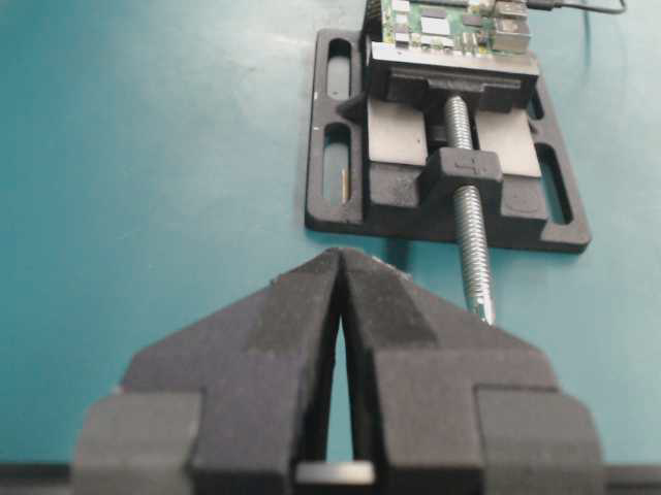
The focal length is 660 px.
Q1. Taking the spot at pixel x=216, y=354 as the closer one, how much farther is the spot at pixel x=234, y=243, in mm?
A1. 275 mm

Q2. In terms of distance to the camera, which is greater: the spot at pixel x=574, y=372 or the spot at pixel x=243, y=186?
A2. the spot at pixel x=243, y=186

Q3. I want to know how far the spot at pixel x=243, y=186 is from the spot at pixel x=90, y=339. (in mm)
A3. 127 mm

Q4. Distance between the spot at pixel x=574, y=372 and the spot at pixel x=216, y=354 please
(in mm)
A4. 289 mm

Q5. Between the spot at pixel x=90, y=339 and the spot at pixel x=634, y=153, which is further from where the shot was taken?
A5. the spot at pixel x=634, y=153

Q6. Along the viewing direction, how far away is the spot at pixel x=601, y=324, in mm?
A6. 352 mm

